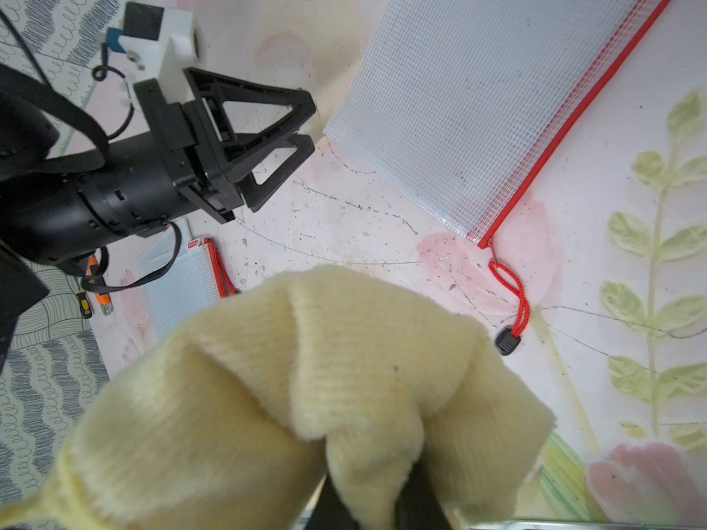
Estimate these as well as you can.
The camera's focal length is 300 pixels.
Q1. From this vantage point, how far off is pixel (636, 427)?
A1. 20.3 cm.

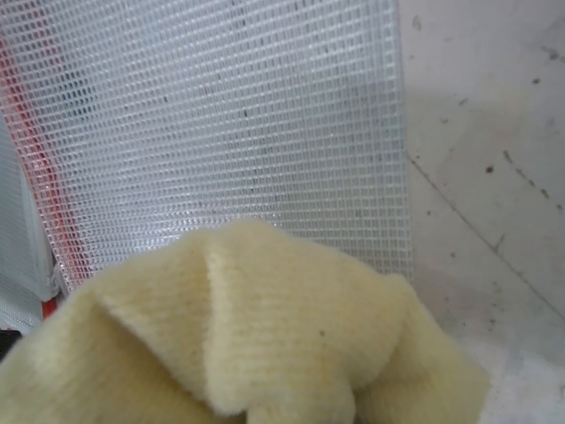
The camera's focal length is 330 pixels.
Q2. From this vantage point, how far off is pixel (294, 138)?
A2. 11.7 cm.

